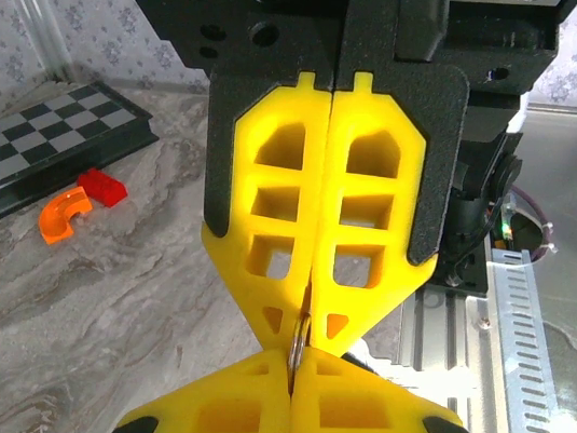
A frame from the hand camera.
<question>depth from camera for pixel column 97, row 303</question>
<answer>0.435 m.</answer>
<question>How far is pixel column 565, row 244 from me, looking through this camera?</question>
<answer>0.471 m.</answer>
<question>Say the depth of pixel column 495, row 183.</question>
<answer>0.395 m.</answer>
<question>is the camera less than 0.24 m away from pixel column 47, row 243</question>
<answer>No.</answer>
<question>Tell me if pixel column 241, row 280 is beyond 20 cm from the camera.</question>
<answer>No.</answer>
